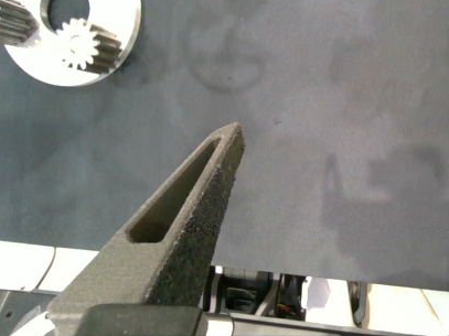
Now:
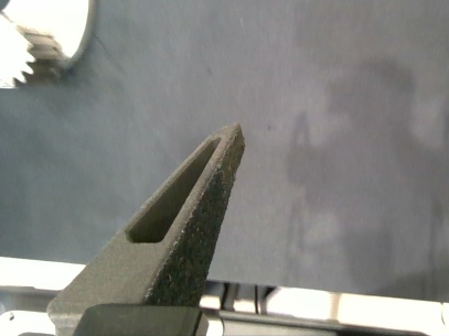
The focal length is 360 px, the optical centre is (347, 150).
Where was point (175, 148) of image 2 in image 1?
[199, 142]
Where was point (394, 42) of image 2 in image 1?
[378, 46]
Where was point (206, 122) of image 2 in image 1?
[225, 120]
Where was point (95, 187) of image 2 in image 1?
[131, 179]
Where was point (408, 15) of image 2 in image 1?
[389, 25]
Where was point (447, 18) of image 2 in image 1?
[421, 25]
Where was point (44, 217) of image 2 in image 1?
[88, 207]
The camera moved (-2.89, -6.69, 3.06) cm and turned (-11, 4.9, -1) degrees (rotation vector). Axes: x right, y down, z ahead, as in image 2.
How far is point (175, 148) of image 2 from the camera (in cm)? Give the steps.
Match in image 1: (199, 142)
Lens distortion: small
With the camera's turn undone = (199, 142) rotated by (11, -4.9, 1) degrees = (158, 67)
Parallax in y = 67 − 148 = -81 px
Pixels from centre = 67 − 150 = -83 px
Depth = (focal length × move down − pixels from centre × move ahead) / parallax = (360 × (-6.69) − (-83) × 3.06) / (-81) = (-2408.4 − (-253.98)) / (-81) = -2154.42 / (-81) = 26.6 cm
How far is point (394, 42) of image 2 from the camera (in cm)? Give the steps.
Match in image 1: (378, 46)
Lens distortion: small
With the camera's turn undone = (378, 46) rotated by (11, -4.9, 1) degrees = (351, -33)
Parallax in y = -33 − 42 = -75 px
Pixels from centre = -33 − 150 = -183 px
Depth = (focal length × move down − pixels from centre × move ahead) / parallax = (360 × (-6.69) − (-183) × 3.06) / (-75) = (-2408.4 − (-559.98)) / (-75) = -1848.42 / (-75) = 24.6 cm
